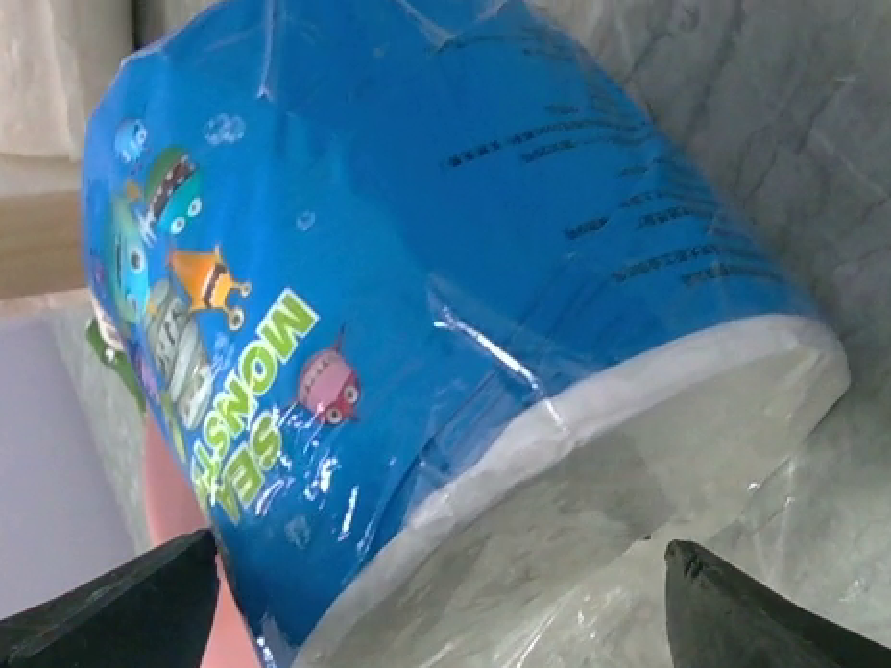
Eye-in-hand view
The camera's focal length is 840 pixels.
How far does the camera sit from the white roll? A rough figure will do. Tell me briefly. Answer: About 15 in from the camera.
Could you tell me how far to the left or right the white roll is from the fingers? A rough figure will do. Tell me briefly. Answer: Something like 8 in to the left.
